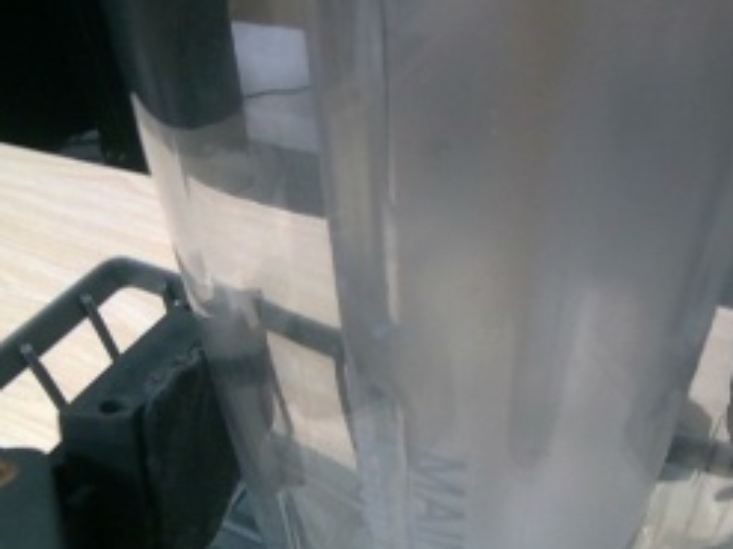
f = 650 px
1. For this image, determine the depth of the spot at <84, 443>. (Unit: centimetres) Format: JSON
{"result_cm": 6.7}
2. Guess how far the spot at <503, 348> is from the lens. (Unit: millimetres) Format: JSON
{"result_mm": 55}
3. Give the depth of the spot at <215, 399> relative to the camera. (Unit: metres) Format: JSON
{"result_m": 0.080}
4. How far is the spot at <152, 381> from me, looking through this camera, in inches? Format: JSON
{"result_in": 2.8}
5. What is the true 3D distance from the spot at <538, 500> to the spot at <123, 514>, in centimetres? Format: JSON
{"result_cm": 4.3}
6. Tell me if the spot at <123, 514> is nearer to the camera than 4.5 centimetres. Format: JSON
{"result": false}
